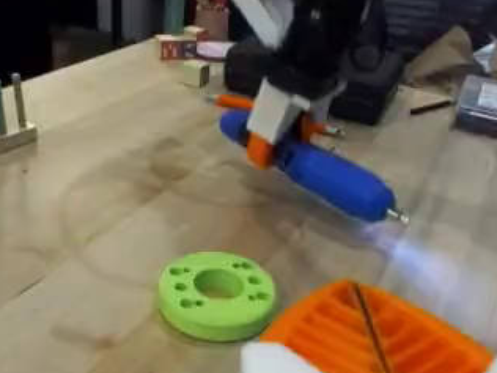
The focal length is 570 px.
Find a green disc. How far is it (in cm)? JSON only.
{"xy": [216, 287], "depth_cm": 44.9}
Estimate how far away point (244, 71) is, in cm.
80.0
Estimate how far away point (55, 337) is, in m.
0.396
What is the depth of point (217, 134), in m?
0.702
